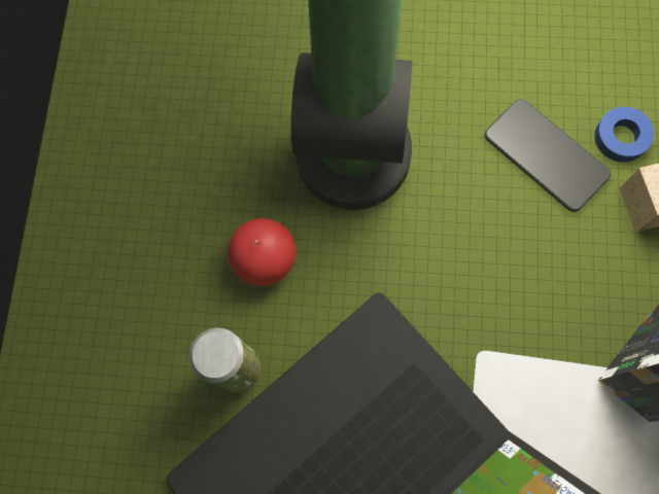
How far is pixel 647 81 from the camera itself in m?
0.896

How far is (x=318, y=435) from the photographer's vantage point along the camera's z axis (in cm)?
78.6

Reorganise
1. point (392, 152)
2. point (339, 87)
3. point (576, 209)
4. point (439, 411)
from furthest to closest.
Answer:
point (576, 209), point (439, 411), point (392, 152), point (339, 87)

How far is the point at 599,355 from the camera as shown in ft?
2.654

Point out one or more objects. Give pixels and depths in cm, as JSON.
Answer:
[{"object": "can", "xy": [224, 360], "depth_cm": 69.1}, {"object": "phone", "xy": [547, 154], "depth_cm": 86.7}]

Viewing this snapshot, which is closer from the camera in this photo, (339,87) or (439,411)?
(339,87)

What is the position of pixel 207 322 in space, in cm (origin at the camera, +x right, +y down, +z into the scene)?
(-14.3, 8.8, 83.8)

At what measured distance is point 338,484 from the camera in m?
0.772

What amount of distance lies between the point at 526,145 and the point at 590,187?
3.56 inches

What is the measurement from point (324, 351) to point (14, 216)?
3.706 ft

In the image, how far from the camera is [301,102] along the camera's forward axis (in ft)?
2.327

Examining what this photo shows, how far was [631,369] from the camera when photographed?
701 millimetres

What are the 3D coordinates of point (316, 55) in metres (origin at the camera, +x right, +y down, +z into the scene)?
(-0.012, -0.176, 0.657)

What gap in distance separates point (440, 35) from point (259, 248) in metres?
0.379

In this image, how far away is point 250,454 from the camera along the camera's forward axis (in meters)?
0.784

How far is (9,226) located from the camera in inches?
65.04

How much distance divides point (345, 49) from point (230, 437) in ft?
1.425
